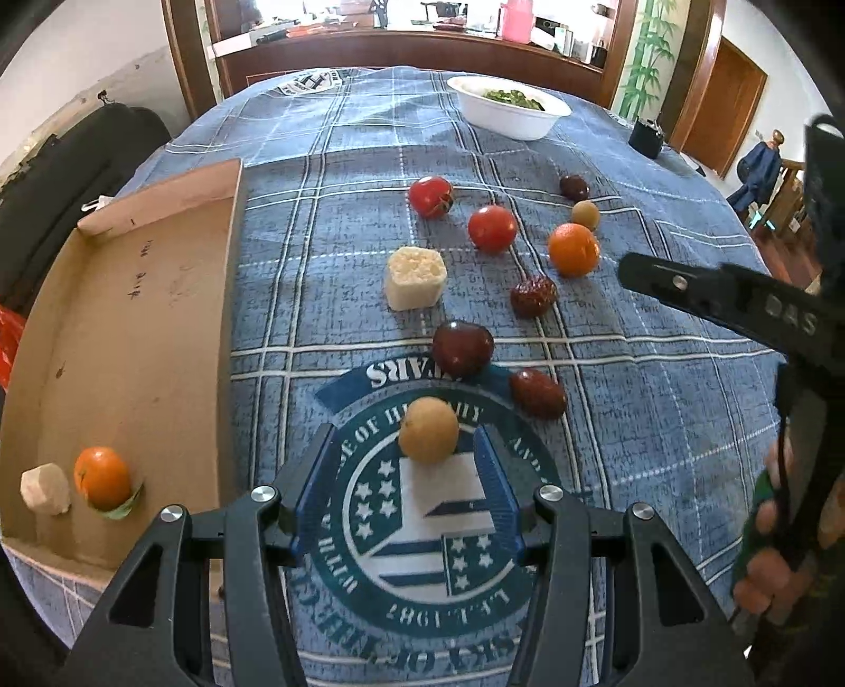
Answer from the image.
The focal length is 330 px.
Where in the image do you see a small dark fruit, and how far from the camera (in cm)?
column 574, row 186, 24.1cm
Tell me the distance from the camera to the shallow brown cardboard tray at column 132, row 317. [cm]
~16.9cm.
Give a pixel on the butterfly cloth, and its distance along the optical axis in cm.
Not in frame.
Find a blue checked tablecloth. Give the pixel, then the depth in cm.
column 660, row 423, 14.6cm
